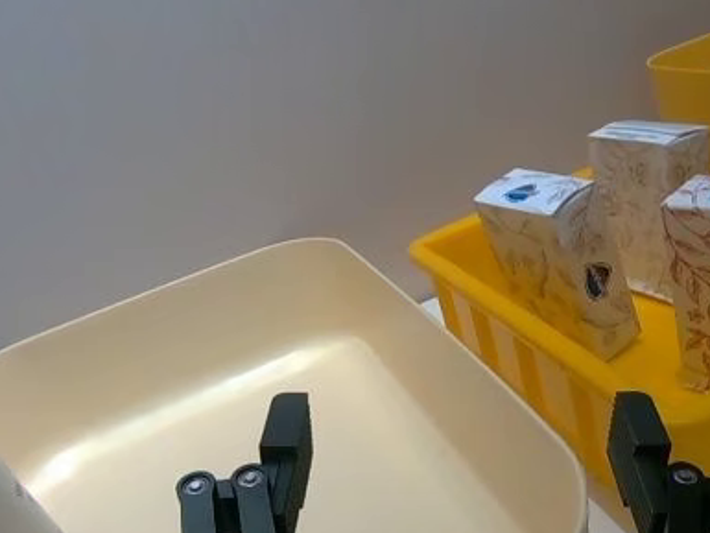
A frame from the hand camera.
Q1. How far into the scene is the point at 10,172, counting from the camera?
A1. Roughly 43 cm.

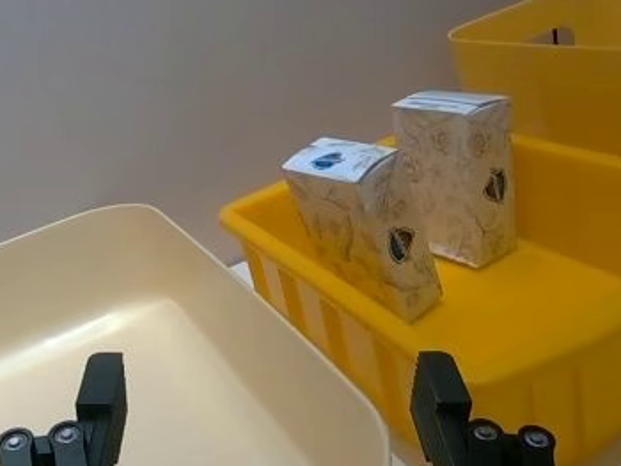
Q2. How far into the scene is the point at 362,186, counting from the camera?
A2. Roughly 35 cm.

